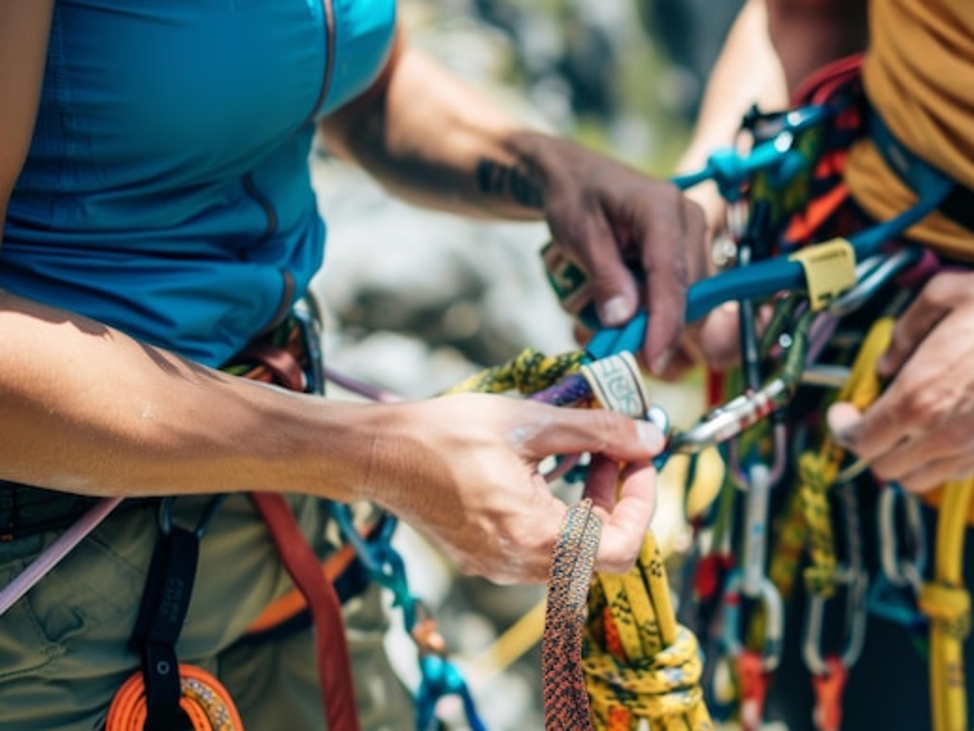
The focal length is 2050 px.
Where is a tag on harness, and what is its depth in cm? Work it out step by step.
Position in the image: (827, 271)
Opposite edges: (814, 310), (839, 238)
Span in the image = √((839 − 814)² + (310 − 238)²) = 76 px
True span ≈ 4.8 cm
Distance = focal length × true span / span in the image = 2050 × 4.8 / 76 = 129.5 cm
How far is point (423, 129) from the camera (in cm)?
139.7
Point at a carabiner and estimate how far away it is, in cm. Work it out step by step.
Position in the image: (852, 599)
Opposite edges: (825, 675), (852, 488)
Span in the image = √((852 − 825)² + (675 − 488)²) = 189 px
True span ≈ 13.5 cm
Distance = focal length × true span / span in the image = 2050 × 13.5 / 189 = 146.4 cm
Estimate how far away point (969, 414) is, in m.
1.253
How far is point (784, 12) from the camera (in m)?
1.524
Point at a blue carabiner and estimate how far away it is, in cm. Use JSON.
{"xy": [436, 726], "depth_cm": 134.5}
